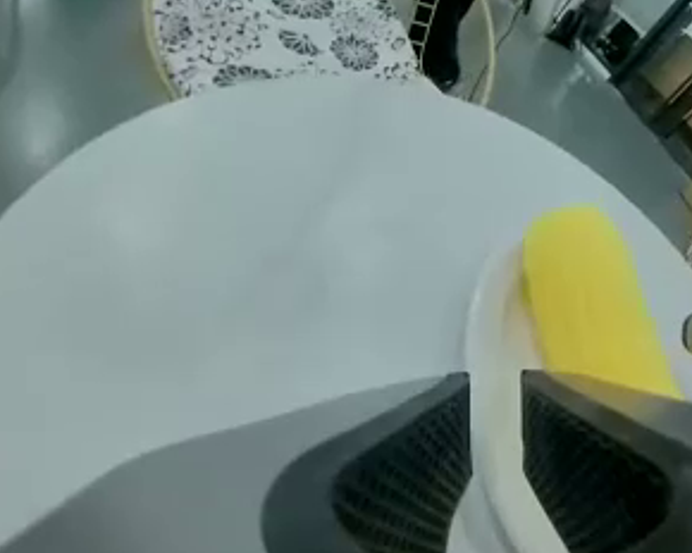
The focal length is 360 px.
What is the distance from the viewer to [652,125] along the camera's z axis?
2.514 meters

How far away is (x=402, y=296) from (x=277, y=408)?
0.232 ft

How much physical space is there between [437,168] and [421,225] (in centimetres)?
4.7

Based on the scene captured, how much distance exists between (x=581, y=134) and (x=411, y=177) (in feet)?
8.106

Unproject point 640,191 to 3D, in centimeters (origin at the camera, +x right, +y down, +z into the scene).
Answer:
(192.4, -51.2, 180.3)

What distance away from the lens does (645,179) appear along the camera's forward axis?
1.914m

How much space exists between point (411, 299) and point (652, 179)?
9.545ft

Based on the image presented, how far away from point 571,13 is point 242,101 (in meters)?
4.337

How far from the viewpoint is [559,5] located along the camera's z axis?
102.95 inches

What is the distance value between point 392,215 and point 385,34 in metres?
0.517

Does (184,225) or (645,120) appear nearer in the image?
(184,225)

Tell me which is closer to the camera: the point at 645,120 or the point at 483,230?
the point at 483,230

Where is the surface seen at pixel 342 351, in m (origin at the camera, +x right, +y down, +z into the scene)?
(-0.002, 0.030, 0.151)

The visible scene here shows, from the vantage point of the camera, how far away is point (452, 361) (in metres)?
0.159

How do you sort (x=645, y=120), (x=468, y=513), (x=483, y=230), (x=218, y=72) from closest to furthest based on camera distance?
(x=468, y=513), (x=483, y=230), (x=218, y=72), (x=645, y=120)

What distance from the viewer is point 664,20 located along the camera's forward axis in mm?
2049

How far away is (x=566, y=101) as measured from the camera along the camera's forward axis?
6.994ft

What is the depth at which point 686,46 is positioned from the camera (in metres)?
1.954

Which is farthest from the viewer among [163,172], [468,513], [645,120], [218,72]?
[645,120]

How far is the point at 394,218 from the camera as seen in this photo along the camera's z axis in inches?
7.33

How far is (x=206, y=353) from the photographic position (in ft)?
0.444

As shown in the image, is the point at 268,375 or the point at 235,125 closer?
the point at 268,375

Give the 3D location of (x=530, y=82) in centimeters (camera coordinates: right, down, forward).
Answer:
(125.9, -140.6, 210.0)
